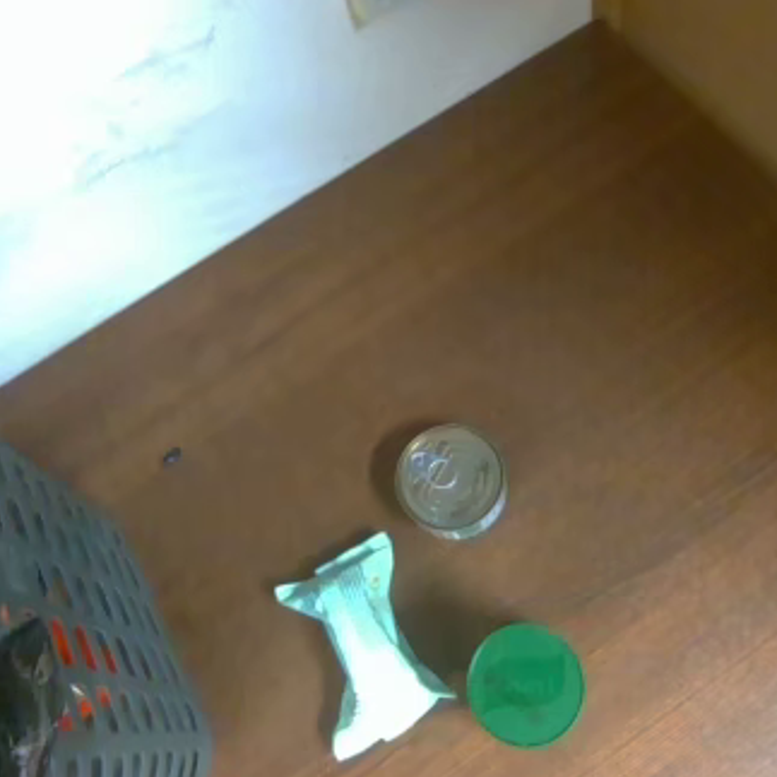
Edge to edge, how wide is the green-lidded jar at [528, 672]? (Unit: mm)
Answer: 64 millimeters
What's the depth to the green-lidded jar at [528, 672]? (Unit: mm)
Answer: 435 millimeters
